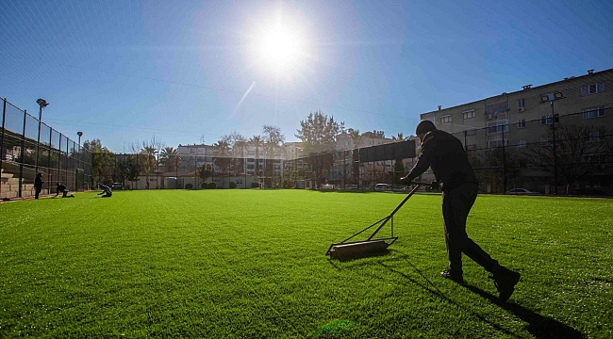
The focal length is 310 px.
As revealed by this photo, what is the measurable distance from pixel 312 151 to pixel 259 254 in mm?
50293

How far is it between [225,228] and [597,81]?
38226 millimetres

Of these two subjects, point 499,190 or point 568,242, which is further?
point 499,190

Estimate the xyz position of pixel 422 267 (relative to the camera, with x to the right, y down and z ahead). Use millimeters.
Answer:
(1349, 1151, 3672)

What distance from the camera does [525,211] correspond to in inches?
396

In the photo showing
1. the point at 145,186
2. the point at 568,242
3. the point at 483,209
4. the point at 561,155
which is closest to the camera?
the point at 568,242

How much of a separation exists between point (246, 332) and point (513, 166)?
1001 inches

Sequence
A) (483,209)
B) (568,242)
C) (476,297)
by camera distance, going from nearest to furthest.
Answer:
1. (476,297)
2. (568,242)
3. (483,209)

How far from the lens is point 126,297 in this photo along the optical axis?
279 centimetres

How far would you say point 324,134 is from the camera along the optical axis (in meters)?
57.3

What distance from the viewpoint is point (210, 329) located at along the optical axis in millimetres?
2195

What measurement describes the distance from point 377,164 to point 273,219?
94.4ft

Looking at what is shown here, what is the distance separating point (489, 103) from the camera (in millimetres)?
38656

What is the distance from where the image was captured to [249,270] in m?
3.59

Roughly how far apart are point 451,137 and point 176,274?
10.9 feet

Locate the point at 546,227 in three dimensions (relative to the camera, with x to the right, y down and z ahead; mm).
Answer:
(5114, 1236, 6699)

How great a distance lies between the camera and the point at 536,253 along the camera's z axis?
170 inches

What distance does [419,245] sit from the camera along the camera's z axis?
16.1 feet

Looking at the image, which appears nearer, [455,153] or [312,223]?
[455,153]

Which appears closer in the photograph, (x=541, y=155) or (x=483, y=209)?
(x=483, y=209)

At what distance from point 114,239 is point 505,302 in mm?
5766

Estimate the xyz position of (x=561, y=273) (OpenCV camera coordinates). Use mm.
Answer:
(2773, 1133, 3418)

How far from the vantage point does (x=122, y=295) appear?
2.84 m
